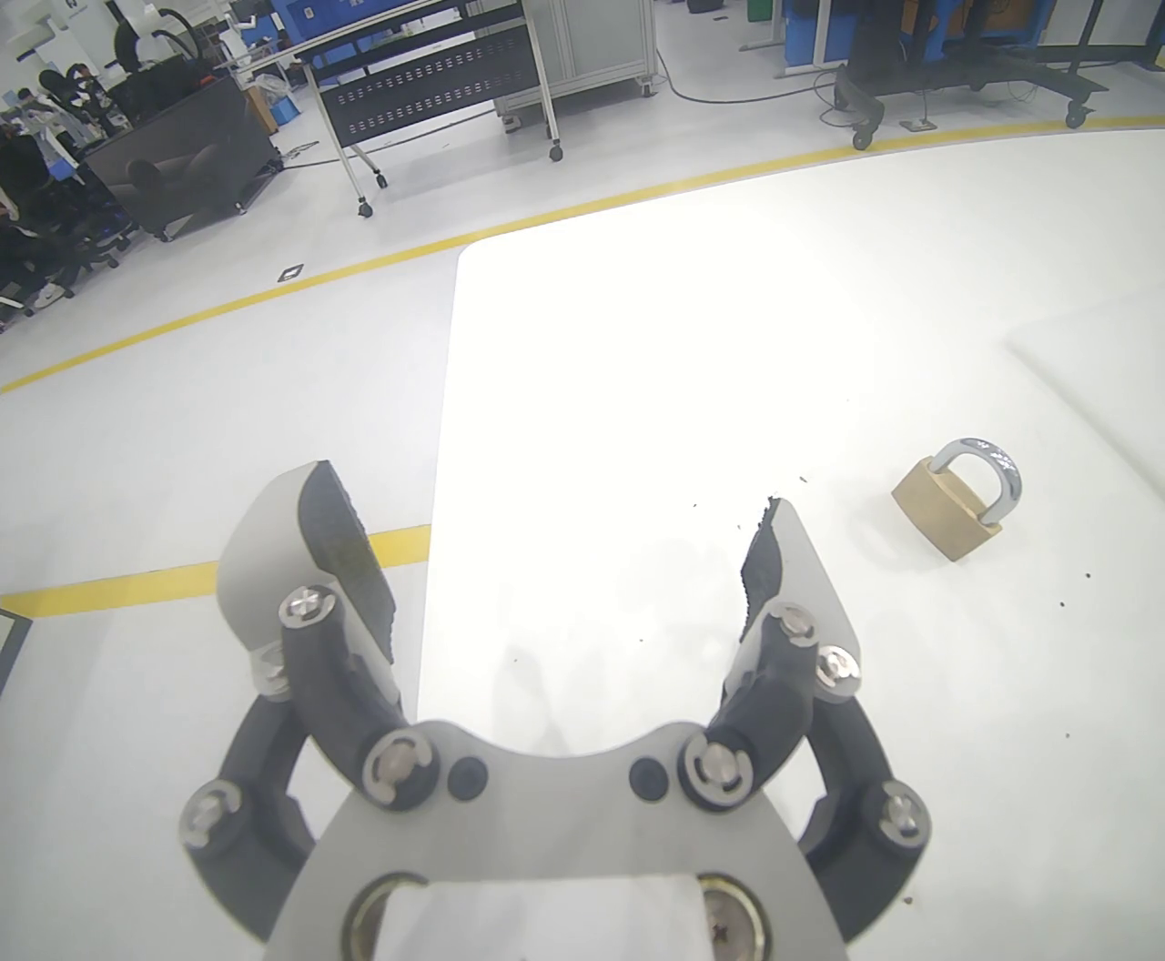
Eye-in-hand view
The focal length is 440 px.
Prompt: Is it true that the silver shackle is anywhere but the right half of the image?
Response: no

Prompt: For someone behind the camera facing the same way, is the padlock on their right-hand side?
Response: yes

